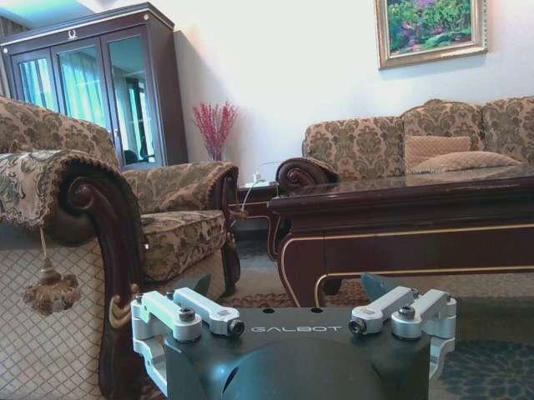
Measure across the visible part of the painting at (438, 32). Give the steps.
Real size: about 79.1 cm
Opposite edges: (378, 34), (485, 32)
Apparent size = sqrt((485 - 378)^2 + (34 - 32)^2) = 107 px
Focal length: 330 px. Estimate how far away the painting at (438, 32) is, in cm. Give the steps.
Depth = focal length * real size / apparent size = 330 * 79.1 / 107 = 244.0 cm
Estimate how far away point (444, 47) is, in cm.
257.8
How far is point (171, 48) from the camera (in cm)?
300.8
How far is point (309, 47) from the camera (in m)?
2.82
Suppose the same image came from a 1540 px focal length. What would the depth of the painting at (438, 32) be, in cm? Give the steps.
Depth = focal length * real size / apparent size = 1540 * 79.1 / 107 = 1138.4 cm
